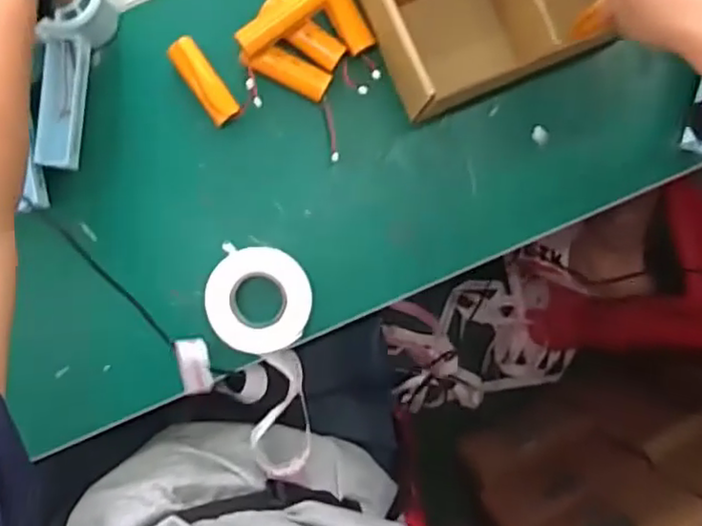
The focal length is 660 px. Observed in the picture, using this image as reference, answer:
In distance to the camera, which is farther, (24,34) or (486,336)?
(486,336)

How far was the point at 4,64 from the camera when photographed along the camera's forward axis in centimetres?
35.4

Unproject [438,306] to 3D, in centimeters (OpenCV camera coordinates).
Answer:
(16.3, 8.3, 130.0)

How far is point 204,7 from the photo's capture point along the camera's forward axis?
0.512 m

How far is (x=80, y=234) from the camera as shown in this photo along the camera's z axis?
503 mm

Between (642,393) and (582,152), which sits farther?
(642,393)

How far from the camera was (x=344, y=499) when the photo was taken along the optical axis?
547mm

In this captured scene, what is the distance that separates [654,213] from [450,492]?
2.996ft

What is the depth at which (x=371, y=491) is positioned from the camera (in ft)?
1.895

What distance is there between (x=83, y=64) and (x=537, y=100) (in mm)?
349

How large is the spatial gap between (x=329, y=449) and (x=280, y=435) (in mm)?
45

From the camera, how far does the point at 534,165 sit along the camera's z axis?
21.17 inches

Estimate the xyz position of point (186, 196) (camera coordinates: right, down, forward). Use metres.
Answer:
(-0.132, -0.054, 0.519)

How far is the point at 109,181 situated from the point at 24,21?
15.7 centimetres

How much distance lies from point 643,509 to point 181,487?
0.593 meters

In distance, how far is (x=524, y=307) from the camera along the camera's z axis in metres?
1.295

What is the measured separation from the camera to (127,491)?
0.516m

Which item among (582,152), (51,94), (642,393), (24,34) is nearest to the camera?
(24,34)

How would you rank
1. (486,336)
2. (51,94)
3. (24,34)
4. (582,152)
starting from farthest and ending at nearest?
(486,336) → (582,152) → (51,94) → (24,34)

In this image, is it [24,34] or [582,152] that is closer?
[24,34]

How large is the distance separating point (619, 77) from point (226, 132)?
0.307m

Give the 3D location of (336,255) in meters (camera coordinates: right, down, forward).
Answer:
(-0.013, -0.006, 0.525)

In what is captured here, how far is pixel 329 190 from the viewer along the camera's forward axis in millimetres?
521
